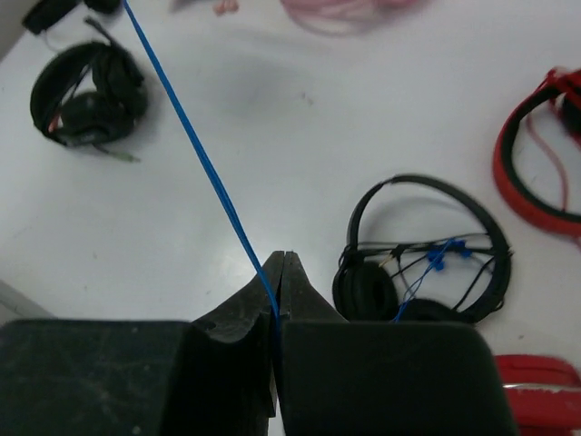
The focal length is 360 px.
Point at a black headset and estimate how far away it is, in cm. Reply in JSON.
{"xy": [97, 117], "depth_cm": 44.3}
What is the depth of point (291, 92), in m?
0.478
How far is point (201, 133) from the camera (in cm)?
48.1
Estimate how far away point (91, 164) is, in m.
0.497
